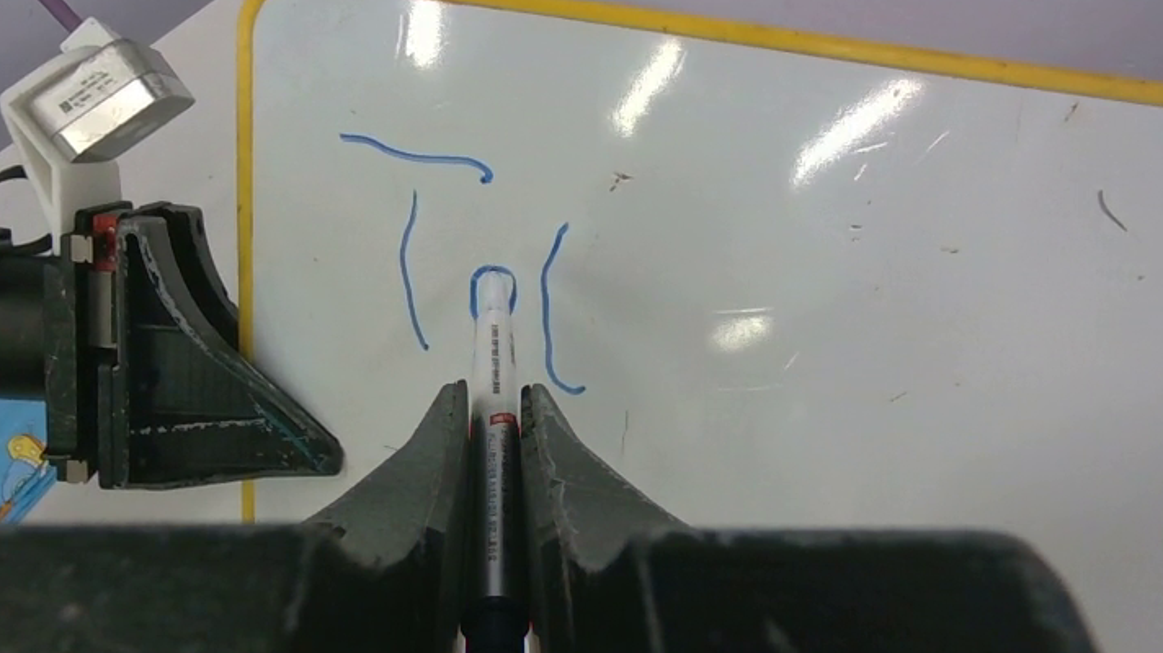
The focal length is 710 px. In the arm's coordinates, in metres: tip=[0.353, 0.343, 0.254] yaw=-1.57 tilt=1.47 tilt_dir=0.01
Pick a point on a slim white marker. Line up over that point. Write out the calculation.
Slim white marker: pixel (494, 479)
Spot straight below the gripper: (496, 397)
Offset right in the picture ≈ 0.001 m
Offset up in the picture ≈ -0.028 m
Picture right, in the arm's axes = (cos(yaw), sin(yaw)) = (cos(-1.57), sin(-1.57)) = (0.001, -1.000)
Picture up, in the arm's axes = (-sin(yaw), cos(yaw)) = (1.000, 0.001)
Move = offset right * picture right + offset up * picture up = 0.001 * (0.001, -1.000) + (-0.028) * (1.000, 0.001) = (-0.028, -0.001) m
Target = tip + move = (0.353, 0.343) + (-0.028, -0.001) = (0.325, 0.342) m
Distance to move = sqrt((-0.028)^2 + (-0.001)^2) = 0.028 m
Lined up to begin with (within 0.02 m)? 0.028 >= 0.02, so no
